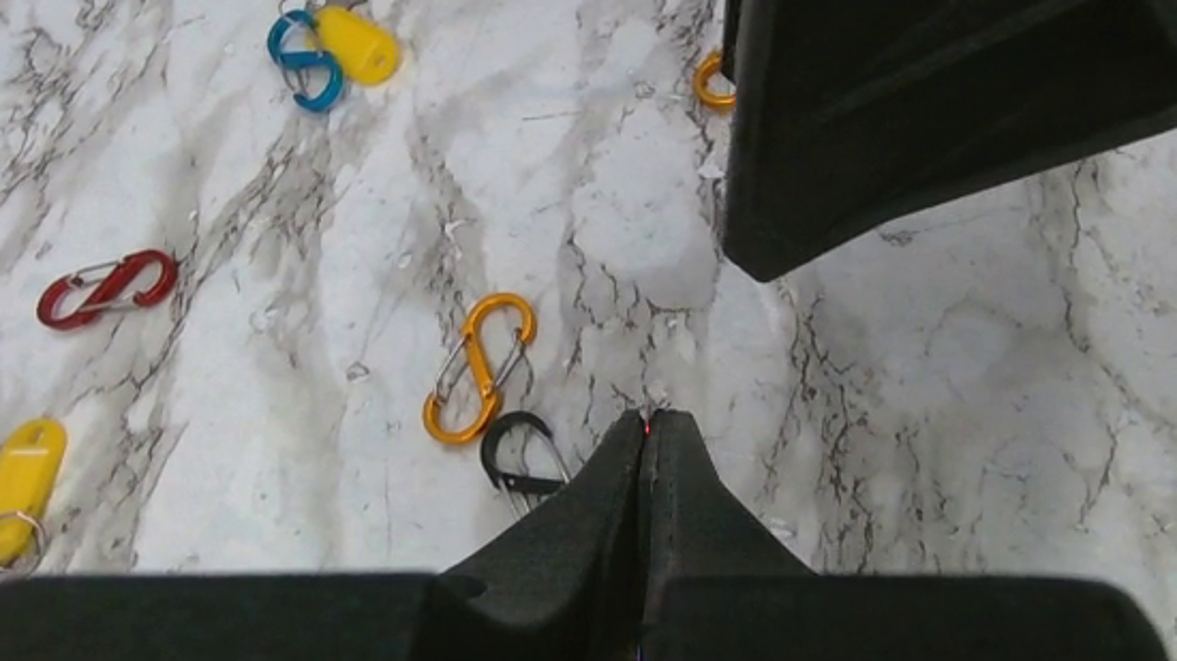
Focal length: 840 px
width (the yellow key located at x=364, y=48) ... 2 cm
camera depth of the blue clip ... 33 cm
